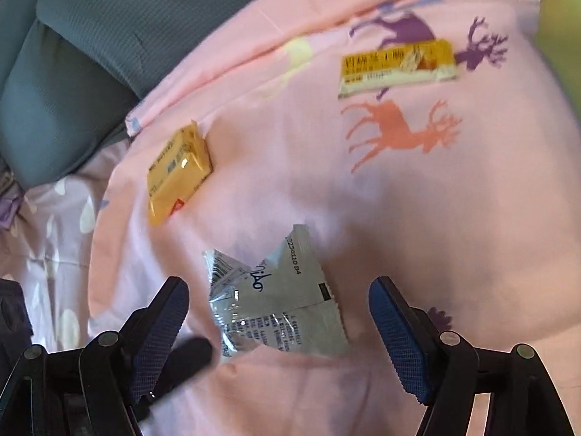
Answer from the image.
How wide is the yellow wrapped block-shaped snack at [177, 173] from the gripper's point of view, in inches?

3.4 in.

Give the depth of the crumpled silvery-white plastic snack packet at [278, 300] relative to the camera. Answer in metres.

0.138 m.

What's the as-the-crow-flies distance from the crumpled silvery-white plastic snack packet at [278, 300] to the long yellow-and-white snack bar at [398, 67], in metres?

0.169 m.

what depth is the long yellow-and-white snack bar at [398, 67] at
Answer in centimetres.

17.5 cm.

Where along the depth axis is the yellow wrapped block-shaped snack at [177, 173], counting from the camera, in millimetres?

251 mm.

